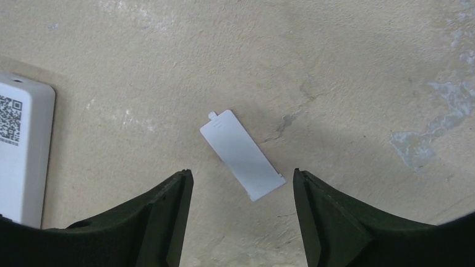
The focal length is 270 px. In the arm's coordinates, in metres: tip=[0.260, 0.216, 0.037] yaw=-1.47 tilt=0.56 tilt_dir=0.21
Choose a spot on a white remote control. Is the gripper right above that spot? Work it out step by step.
White remote control: pixel (16, 98)
Where the gripper would land: (245, 153)
Offset right in the picture ~ -0.128 m
Offset up in the picture ~ 0.038 m
Picture right, in the arm's axes = (cos(yaw), sin(yaw)) = (cos(-1.47), sin(-1.47)) = (0.101, -0.995)
Picture up, in the arm's axes = (-sin(yaw), cos(yaw)) = (0.995, 0.101)
Move = offset right * picture right + offset up * picture up = -0.128 * (0.101, -0.995) + 0.038 * (0.995, 0.101) = (0.025, 0.131) m
Target = tip + move = (0.260, 0.216) + (0.025, 0.131) = (0.285, 0.347) m
Length of the move = sqrt(0.025**2 + 0.131**2) = 0.133 m
Lined up (within 0.02 m)? 0.133 >= 0.02, so no
